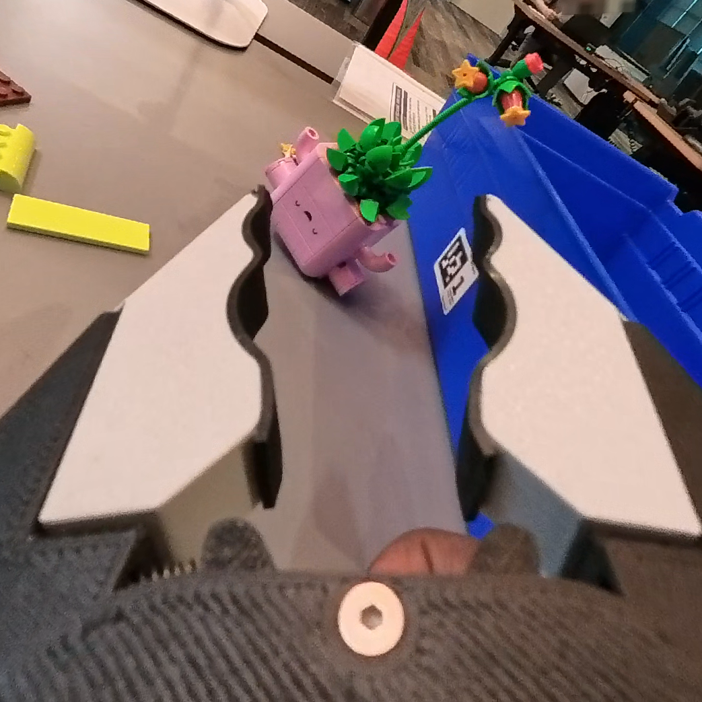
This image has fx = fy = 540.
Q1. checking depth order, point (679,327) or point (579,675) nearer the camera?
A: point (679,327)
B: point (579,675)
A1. B

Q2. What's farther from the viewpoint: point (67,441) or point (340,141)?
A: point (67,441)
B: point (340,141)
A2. B

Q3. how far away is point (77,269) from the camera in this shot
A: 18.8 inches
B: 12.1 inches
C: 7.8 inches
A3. C

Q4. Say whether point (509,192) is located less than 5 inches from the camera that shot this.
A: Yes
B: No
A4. B

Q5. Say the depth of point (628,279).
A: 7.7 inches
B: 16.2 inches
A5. B

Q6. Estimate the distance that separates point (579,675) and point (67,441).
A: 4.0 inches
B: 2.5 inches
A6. B

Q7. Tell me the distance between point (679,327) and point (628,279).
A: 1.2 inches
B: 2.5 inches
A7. B

